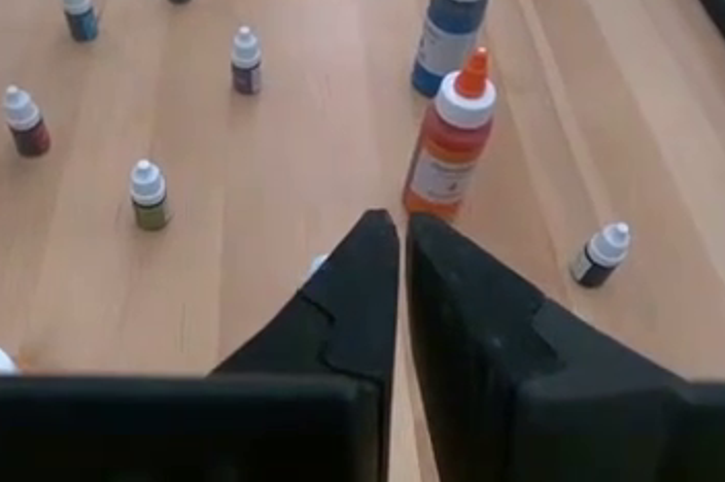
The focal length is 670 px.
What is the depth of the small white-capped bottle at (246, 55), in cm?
44.7
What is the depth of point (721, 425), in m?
0.034
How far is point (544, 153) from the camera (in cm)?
43.1
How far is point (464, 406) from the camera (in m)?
0.078
